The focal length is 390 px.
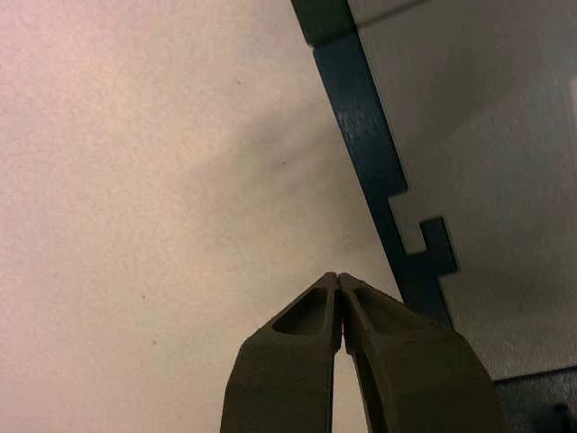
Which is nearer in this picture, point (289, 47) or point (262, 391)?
point (262, 391)

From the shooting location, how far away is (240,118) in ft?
0.565

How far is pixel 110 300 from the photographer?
227 millimetres

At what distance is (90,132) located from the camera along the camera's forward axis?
18.7cm

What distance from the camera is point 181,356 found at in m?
0.236

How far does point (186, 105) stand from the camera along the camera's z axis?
17.4 cm

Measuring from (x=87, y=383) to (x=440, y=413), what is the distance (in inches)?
10.19

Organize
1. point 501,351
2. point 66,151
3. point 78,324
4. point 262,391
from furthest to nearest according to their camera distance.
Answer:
point 78,324
point 66,151
point 501,351
point 262,391

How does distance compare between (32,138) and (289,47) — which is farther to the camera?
(32,138)

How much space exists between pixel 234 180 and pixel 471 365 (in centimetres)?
13.6

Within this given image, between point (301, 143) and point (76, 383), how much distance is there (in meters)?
0.220

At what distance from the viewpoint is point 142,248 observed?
0.208 metres

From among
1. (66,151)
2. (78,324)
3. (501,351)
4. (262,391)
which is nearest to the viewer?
(262,391)

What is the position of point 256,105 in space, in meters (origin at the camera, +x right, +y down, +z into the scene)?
(-0.013, -0.047, 0.169)

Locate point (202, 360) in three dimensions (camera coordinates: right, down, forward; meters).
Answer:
(-0.051, 0.086, 0.235)

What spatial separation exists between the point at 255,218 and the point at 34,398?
0.215 meters

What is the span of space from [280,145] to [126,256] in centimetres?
10.5

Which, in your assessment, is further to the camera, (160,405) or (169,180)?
(160,405)

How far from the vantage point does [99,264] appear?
0.712 feet

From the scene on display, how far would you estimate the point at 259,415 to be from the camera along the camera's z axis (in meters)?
0.069

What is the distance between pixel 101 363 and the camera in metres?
0.249

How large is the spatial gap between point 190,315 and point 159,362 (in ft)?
0.148

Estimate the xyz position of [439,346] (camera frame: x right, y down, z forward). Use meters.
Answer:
(0.031, 0.027, 0.078)
